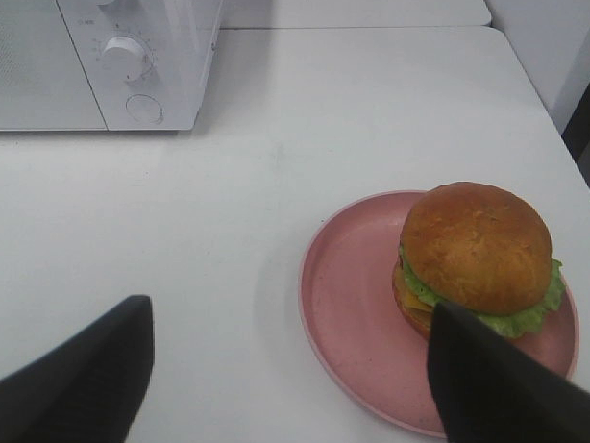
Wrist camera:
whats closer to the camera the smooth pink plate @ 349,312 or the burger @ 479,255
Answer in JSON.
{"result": "burger"}
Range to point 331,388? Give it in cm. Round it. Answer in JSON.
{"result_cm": 35}
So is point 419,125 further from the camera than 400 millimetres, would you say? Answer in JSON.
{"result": true}
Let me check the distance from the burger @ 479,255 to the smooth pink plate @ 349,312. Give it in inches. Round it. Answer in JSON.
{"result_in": 5}
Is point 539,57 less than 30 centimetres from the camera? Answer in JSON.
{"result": false}
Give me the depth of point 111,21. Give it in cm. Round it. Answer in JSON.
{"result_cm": 41}
